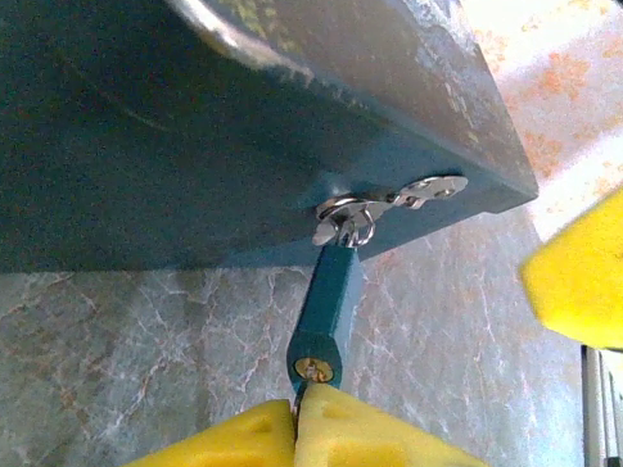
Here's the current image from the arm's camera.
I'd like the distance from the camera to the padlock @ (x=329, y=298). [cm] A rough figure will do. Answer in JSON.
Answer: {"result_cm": 10}
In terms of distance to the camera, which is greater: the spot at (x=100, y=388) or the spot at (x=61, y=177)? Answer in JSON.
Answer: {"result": "spot at (x=100, y=388)"}
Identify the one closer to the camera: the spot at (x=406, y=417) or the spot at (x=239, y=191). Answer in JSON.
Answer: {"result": "spot at (x=239, y=191)"}
